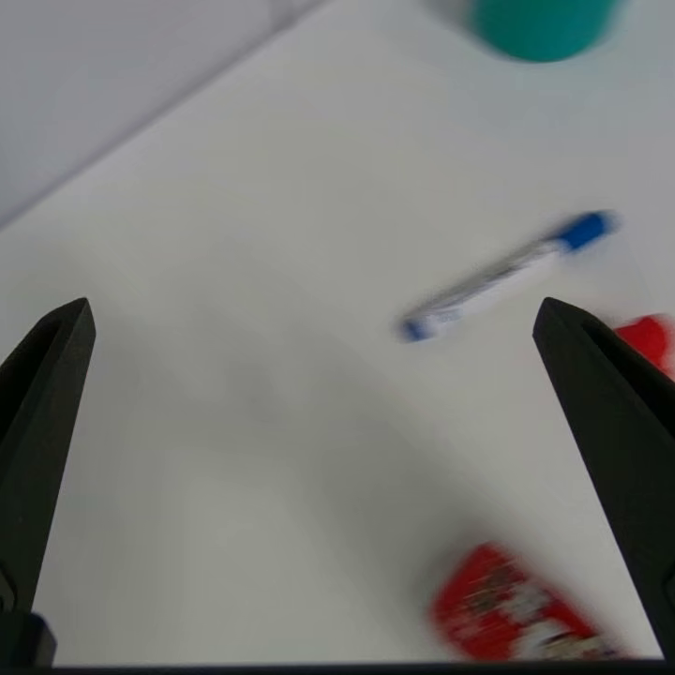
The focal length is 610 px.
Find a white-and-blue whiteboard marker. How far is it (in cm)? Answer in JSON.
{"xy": [528, 265], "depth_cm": 36.7}
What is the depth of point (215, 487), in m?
0.360
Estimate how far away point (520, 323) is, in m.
0.370
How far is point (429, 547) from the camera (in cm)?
32.8
